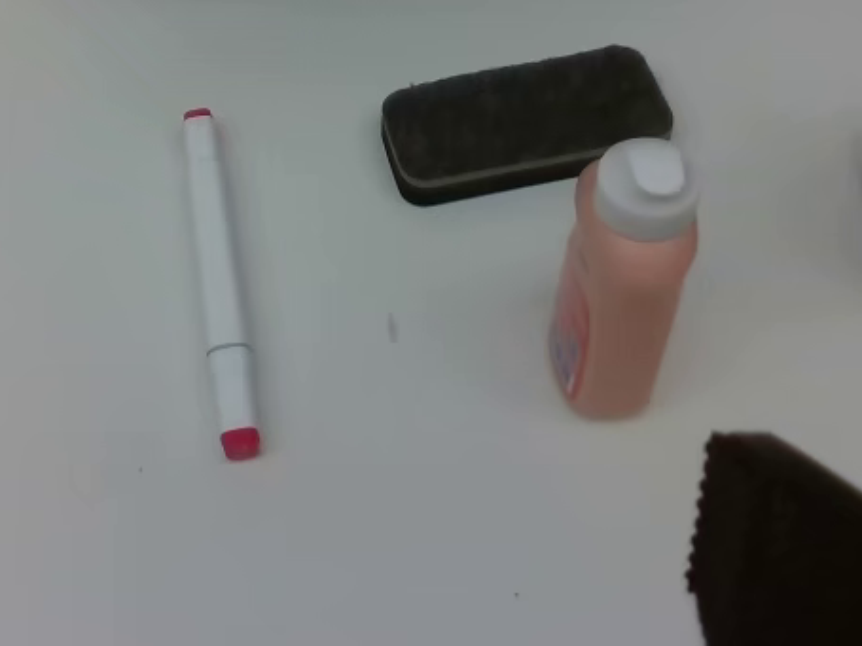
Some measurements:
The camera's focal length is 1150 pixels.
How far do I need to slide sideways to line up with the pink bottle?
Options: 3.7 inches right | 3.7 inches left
3.7 inches right
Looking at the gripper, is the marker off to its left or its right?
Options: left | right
left
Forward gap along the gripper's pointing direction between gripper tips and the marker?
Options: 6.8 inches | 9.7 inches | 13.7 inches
9.7 inches
